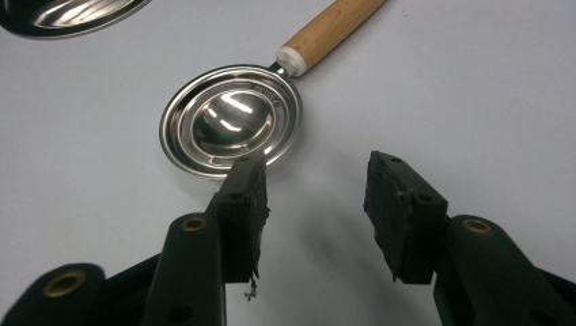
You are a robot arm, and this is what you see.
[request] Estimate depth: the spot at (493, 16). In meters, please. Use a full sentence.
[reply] The camera sees the spot at (493, 16) at a depth of 0.187 meters.
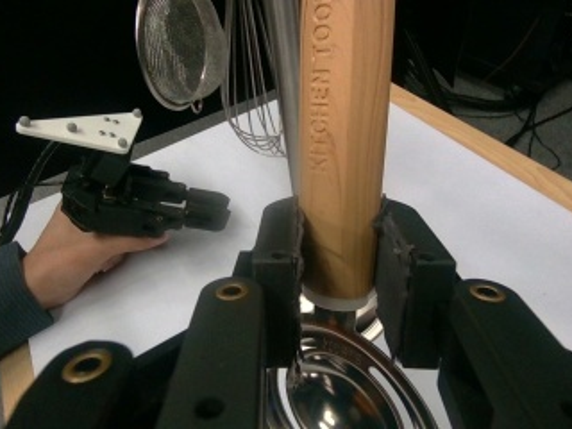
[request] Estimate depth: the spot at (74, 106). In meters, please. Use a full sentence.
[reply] The camera sees the spot at (74, 106) at a depth of 1.205 meters.
